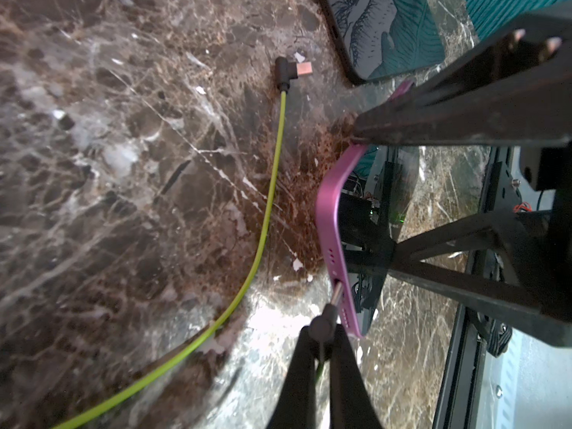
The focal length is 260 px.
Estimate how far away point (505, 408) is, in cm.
24.8
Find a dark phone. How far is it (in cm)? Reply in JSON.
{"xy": [384, 32], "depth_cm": 21.0}
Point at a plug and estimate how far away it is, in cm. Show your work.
Position in the image: (289, 70)
Endpoints: (275, 74), (310, 74)
Span in the image = 310 - 275 = 35 px
Actual span ≈ 1.9 cm
Depth = focal length * actual span / span in the image = 260 * 1.9 / 35 = 14.1 cm
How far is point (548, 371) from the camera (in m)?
0.34
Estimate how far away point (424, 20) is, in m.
0.26
